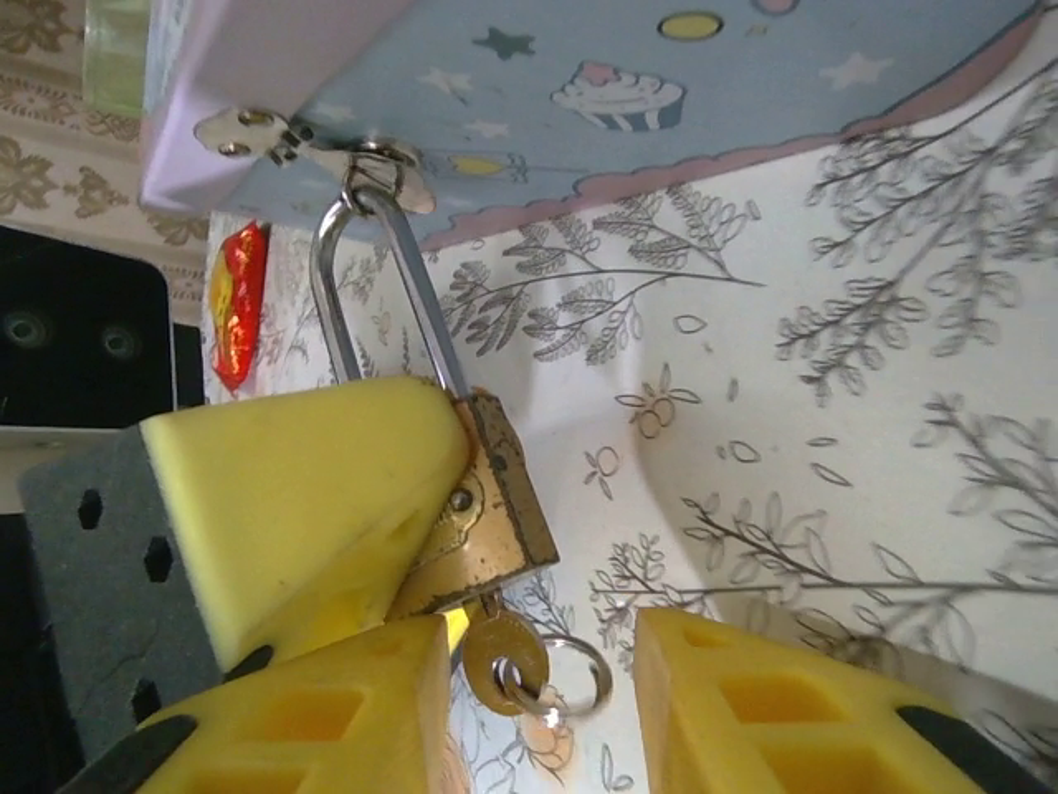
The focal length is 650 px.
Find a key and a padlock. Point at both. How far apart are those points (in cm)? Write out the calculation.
Key: at (501, 637), depth ≈ 8.8 cm
Padlock: at (490, 538), depth ≈ 8.6 cm
Offset in the image plane ≈ 1.4 cm
Depth offset = 8.8 - 8.6 = 0.2 cm
Straight-line distance = sqrt(offset in the image plane^2 + depth offset^2) = sqrt(1.4^2 + 0.2^2) = 1.4 cm
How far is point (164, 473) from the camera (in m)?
0.079
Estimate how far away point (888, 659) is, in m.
0.078
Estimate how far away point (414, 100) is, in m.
0.089
